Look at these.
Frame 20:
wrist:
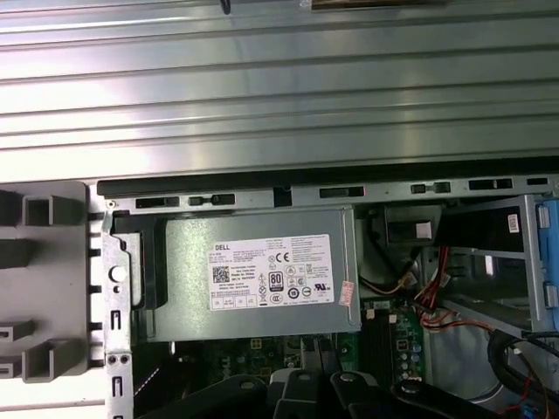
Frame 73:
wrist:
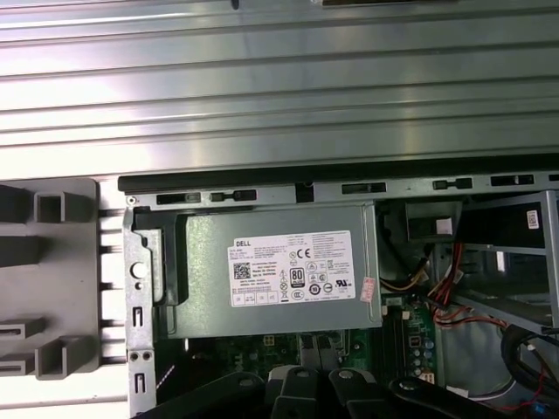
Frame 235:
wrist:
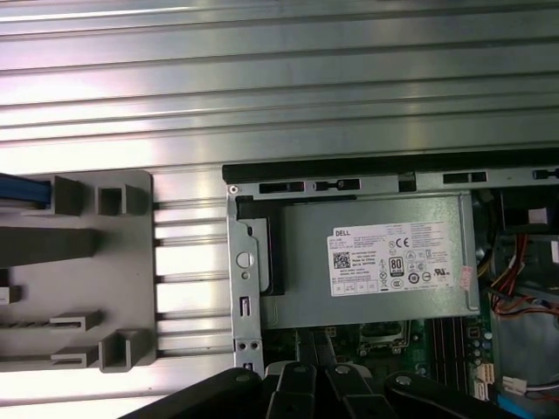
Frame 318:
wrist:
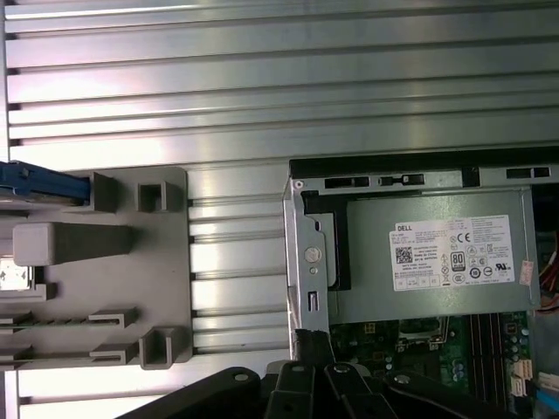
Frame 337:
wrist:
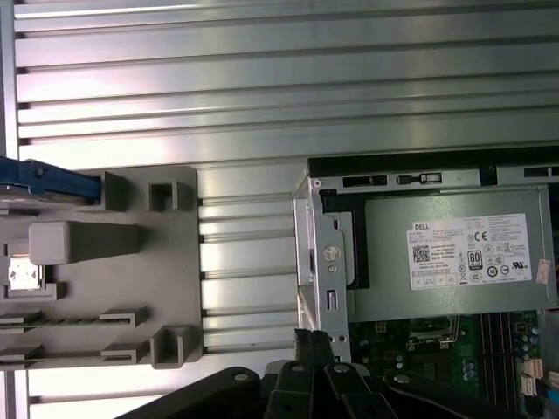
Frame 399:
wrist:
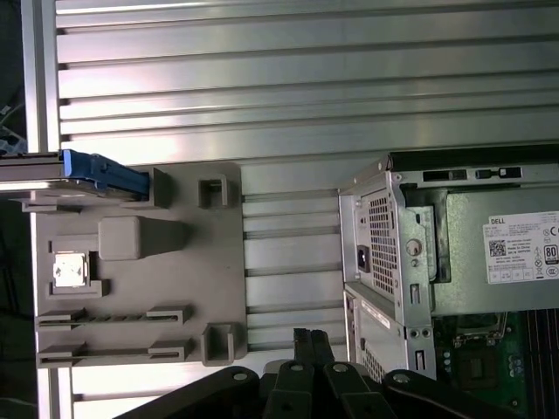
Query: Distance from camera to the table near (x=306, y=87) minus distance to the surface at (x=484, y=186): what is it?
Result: Approx. 168 mm.
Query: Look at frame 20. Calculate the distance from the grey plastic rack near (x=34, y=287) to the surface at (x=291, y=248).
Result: Approx. 316 mm.
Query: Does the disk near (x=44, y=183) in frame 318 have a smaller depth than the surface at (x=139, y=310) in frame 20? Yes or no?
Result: No.
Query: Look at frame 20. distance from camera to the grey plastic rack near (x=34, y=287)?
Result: Approx. 369 mm.
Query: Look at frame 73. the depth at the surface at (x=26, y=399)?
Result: Approx. 367 mm.
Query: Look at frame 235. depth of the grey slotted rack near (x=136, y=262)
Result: Approx. 368 mm.
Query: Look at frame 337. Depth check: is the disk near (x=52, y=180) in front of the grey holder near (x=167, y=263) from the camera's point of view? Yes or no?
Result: Yes.
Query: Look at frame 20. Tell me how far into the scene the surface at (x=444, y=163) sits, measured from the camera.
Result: Approx. 214 mm.
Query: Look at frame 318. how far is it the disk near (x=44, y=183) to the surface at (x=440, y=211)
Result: Approx. 291 mm.
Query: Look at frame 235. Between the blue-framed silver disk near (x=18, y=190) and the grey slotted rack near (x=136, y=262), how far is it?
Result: Approx. 126 mm.
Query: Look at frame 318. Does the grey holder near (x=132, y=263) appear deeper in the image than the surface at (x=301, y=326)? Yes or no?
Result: Yes.
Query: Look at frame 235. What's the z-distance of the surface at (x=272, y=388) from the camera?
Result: Approx. 109 mm.
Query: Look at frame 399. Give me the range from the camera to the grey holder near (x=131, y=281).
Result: Approx. 363 mm.
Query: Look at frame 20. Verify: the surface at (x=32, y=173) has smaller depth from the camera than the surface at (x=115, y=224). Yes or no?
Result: No.
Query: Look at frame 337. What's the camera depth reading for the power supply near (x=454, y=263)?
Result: Approx. 216 mm.
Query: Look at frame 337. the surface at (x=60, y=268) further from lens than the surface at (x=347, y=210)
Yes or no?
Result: Yes.
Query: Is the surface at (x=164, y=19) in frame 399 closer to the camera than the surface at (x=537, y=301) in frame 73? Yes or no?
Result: No.
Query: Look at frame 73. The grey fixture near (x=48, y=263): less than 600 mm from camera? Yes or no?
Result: Yes.
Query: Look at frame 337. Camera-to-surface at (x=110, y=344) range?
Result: Approx. 363 mm.
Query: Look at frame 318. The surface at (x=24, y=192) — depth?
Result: Approx. 249 mm.
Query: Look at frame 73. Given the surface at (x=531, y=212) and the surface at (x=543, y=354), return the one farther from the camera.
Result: The surface at (x=543, y=354).
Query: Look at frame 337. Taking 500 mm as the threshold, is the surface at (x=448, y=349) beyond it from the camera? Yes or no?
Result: No.
